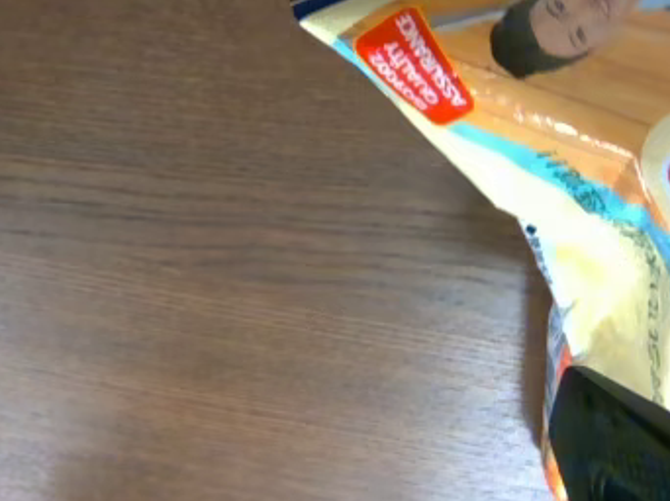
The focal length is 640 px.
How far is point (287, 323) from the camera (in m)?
0.225
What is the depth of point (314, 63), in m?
0.183
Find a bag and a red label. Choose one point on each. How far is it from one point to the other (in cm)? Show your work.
Bag: pixel (616, 45), depth ≈ 13.4 cm
Red label: pixel (396, 45), depth ≈ 14.3 cm
Gap across the image ≈ 4.5 cm
Depth gap = 14.3 - 13.4 = 0.9 cm
Straight-line distance = √(gap across the image² + depth gap²) = √(4.5² + 0.9²) = 4.6 cm
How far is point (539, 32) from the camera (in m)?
0.136
